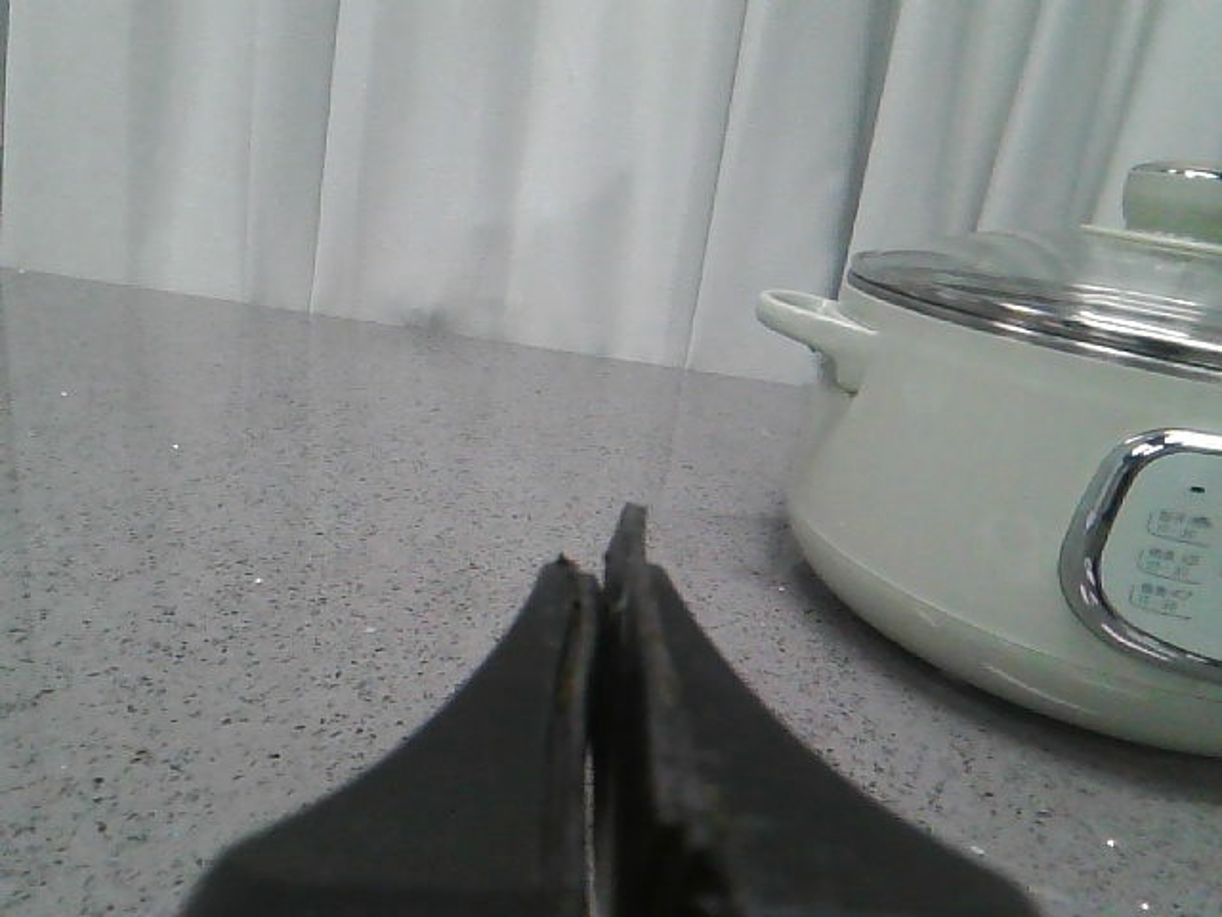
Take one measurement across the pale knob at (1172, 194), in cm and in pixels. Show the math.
True span ≈ 2.7 cm
Edges: (1172, 163), (1172, 235)
Span in pixels = 235 - 163 = 72 px
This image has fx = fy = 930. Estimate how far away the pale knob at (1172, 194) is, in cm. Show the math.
Depth = focal length * true span / span in pixels = 930 * 2.7 / 72 = 34.9 cm
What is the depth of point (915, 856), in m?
0.06
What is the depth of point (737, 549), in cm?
43.6
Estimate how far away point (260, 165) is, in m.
0.75
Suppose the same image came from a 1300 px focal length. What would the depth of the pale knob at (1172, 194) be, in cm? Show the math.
Depth = focal length * true span / span in pixels = 1300 * 2.7 / 72 = 48.8 cm
